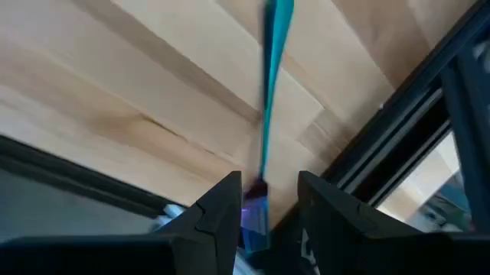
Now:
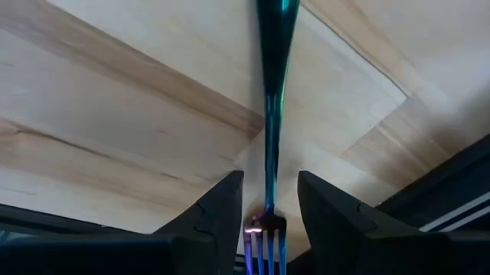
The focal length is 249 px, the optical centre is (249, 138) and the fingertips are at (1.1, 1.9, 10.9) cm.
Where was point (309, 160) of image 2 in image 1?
[282, 142]
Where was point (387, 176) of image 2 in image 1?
[321, 154]
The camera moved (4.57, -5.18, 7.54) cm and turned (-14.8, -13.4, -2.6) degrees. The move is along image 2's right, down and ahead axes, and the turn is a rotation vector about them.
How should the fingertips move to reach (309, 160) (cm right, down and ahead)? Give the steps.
In image 1: (282, 142)
Lens distortion: small
Without the rotation = (282, 142) rotated by (14.8, 13.4, 2.6) degrees = (348, 77)
Disparity in y = 77 - 160 = -83 px
Pixels from centre = 77 - 138 = -61 px
Depth = (focal length × move down - pixels from centre × move ahead) / disparity = (249 × (-5.18) - (-61) × 7.54) / (-83) = (-1289.82 - (-459.94)) / (-83) = -829.88 / (-83) = 10.0 cm
Right of the camera = (x - centre x) × depth / focal length = (309 - 249) × 10.0 / 249 = 2.4 cm
Down from the camera = (y - centre y) × depth / focal length = (160 - 138) × 10.0 / 249 = 0.9 cm
From the fingertips = (right, down, depth) - fingertips = (2.4, 0.9, 10.0) - (1.1, 1.9, 10.9) = (1.3, -1.0, -0.9) cm
Is that point where the fingertips would close? maybe
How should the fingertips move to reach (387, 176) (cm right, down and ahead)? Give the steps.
In image 1: (321, 154)
Lens distortion: small
Without the rotation = (321, 154) rotated by (14.8, 13.4, 2.6) degrees = (393, 92)
Disparity in y = 92 - 176 = -84 px
Pixels from centre = 92 - 138 = -46 px
Depth = (focal length × move down - pixels from centre × move ahead) / disparity = (249 × (-5.18) - (-46) × 7.54) / (-84) = (-1289.82 - (-346.84)) / (-84) = -942.98 / (-84) = 11.2 cm
Right of the camera = (x - centre x) × depth / focal length = (387 - 249) × 11.2 / 249 = 6.2 cm
Down from the camera = (y - centre y) × depth / focal length = (176 - 138) × 11.2 / 249 = 1.7 cm
From the fingertips = (right, down, depth) - fingertips = (6.2, 1.7, 11.2) - (1.1, 1.9, 10.9) = (5.1, -0.2, 0.3) cm
Is that point where the fingertips would close? no
